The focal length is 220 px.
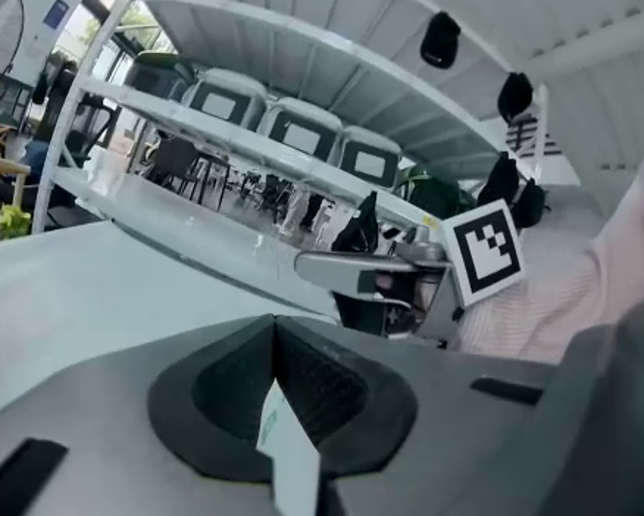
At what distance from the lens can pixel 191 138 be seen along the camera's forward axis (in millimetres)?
938

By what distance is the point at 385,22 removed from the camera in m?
0.693

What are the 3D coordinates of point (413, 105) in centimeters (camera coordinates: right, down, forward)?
(39.8, -58.0, 75.2)

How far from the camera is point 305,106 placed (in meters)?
0.682

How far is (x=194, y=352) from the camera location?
0.070 meters

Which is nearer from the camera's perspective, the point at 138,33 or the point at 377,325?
the point at 377,325

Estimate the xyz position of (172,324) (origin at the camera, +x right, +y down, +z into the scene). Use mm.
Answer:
(-221, 112, 294)

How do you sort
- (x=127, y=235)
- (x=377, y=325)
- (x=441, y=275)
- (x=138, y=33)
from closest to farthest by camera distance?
(x=441, y=275)
(x=377, y=325)
(x=127, y=235)
(x=138, y=33)

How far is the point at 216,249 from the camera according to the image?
67.9 centimetres

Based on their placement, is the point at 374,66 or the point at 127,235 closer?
the point at 127,235

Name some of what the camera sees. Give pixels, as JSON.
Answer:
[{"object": "thin white strip", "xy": [293, 456]}]

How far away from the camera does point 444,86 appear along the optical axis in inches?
40.15

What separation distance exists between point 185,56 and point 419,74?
1.368 meters

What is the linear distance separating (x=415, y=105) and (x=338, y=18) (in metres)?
0.635

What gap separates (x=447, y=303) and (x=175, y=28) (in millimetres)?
1290

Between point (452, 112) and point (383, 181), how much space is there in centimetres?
36.9

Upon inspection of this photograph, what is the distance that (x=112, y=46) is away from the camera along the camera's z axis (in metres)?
1.790

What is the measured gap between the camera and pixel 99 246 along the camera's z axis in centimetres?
31.0
